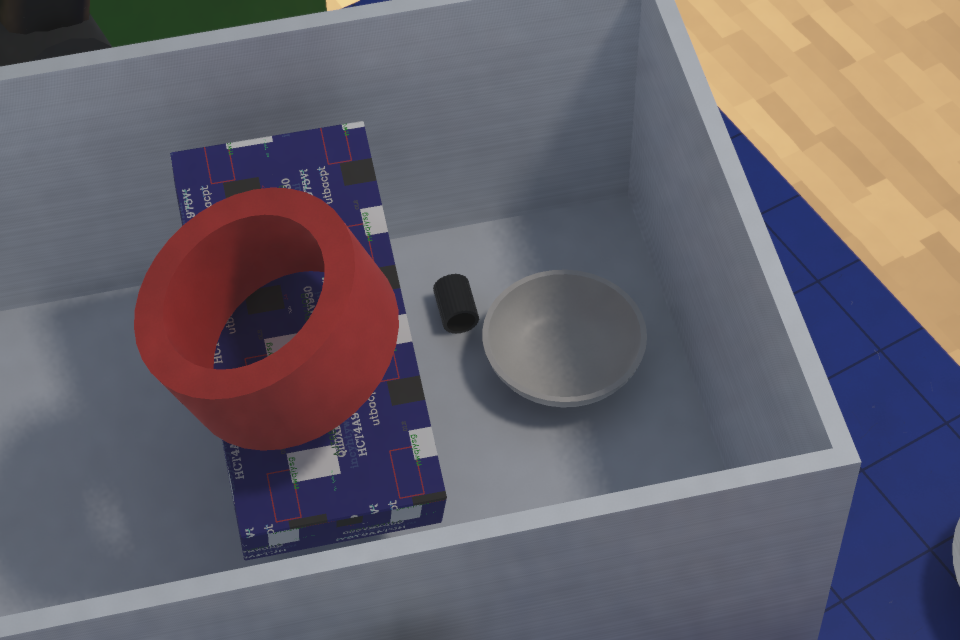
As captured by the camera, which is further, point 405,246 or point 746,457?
point 405,246

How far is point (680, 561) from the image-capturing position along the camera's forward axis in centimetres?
86.8

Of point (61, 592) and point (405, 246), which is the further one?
point (405, 246)

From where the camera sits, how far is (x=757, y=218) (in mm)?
913

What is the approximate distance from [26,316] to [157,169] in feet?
0.394

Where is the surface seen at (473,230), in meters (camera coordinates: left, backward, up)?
(0.004, -1.127, 0.048)

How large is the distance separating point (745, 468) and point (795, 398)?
0.197 feet

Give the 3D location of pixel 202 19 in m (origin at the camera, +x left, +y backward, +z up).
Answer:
(0.224, -1.686, 0.242)

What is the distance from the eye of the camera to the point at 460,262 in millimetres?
1113

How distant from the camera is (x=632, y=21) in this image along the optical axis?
1033mm

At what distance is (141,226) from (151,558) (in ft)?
0.575

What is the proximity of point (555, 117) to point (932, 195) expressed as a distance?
3.687 feet

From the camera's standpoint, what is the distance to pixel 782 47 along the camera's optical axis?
224.5cm

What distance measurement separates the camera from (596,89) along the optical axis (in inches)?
41.97

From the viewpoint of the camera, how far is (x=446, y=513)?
102.0 centimetres

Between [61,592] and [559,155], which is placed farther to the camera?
[559,155]

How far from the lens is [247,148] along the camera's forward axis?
98.5 centimetres
